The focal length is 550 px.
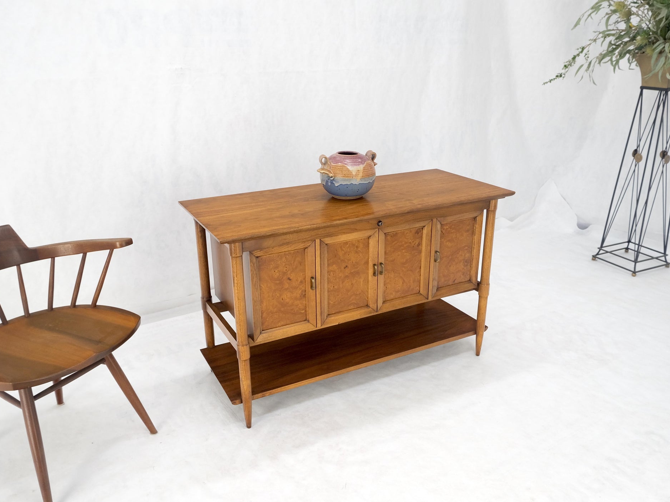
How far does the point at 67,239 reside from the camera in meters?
2.83

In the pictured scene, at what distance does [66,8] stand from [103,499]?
2140 mm

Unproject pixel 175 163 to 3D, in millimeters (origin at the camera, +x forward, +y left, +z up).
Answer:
(2989, 875, 480)

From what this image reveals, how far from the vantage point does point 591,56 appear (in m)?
4.29

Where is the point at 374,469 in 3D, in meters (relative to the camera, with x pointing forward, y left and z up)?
(2.00, -0.14, -0.80)

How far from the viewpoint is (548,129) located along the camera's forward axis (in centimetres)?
441

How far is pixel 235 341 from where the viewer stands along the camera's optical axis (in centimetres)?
215

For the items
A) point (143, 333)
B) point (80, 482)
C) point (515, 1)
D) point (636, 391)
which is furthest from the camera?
point (515, 1)

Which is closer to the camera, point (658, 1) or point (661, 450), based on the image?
point (661, 450)

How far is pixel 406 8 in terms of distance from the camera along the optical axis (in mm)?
3467

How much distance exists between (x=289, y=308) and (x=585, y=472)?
124 centimetres

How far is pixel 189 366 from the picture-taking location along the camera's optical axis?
2658 mm

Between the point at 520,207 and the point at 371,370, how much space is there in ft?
8.27

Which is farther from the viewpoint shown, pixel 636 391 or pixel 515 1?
pixel 515 1

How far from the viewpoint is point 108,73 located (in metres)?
2.70

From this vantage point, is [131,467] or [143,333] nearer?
[131,467]

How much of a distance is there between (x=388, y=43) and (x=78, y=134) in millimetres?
1934

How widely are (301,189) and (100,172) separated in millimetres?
1087

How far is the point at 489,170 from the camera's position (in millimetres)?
4260

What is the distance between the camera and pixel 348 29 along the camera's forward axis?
3300mm

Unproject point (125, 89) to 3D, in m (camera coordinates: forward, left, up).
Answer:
(2.75, 1.06, 0.82)

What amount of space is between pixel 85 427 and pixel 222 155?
1.59m

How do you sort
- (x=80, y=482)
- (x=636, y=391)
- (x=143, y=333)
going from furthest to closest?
(x=143, y=333) > (x=636, y=391) > (x=80, y=482)
